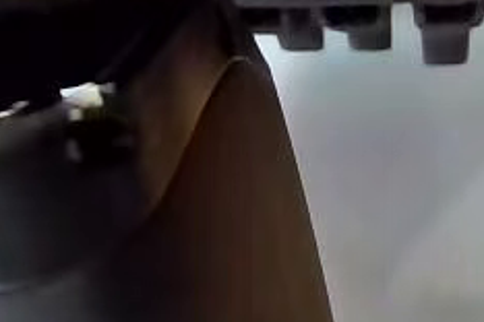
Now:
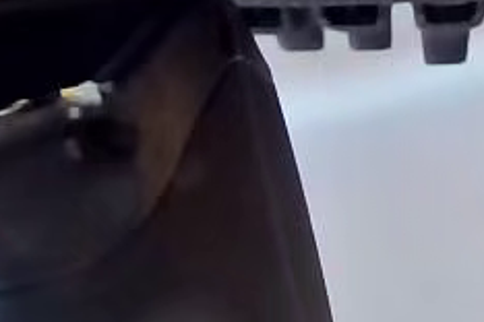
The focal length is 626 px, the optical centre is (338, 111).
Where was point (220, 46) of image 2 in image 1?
on the gripper
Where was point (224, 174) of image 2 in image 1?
on the gripper
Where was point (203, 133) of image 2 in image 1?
on the gripper
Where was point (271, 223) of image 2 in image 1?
on the gripper
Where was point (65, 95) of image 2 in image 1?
on the gripper
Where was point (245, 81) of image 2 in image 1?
on the gripper
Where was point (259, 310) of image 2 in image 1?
on the gripper
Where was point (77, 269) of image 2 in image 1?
on the gripper
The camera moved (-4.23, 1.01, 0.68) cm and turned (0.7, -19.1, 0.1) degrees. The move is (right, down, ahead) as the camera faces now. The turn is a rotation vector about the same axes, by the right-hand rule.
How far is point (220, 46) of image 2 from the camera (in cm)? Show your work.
Match in image 1: it moves with the camera, so can't triangulate
Depth ≈ 7.1 cm
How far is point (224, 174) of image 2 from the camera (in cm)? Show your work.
Match in image 1: it moves with the camera, so can't triangulate
Depth ≈ 6.8 cm
